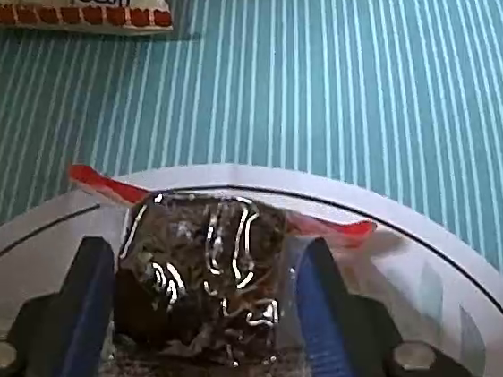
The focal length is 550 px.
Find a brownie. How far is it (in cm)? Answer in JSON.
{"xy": [200, 288], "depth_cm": 11.8}
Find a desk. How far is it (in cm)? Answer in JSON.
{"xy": [379, 29], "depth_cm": 17.7}
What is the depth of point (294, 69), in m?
0.17
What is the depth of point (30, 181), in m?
0.16
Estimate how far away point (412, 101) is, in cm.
16.3
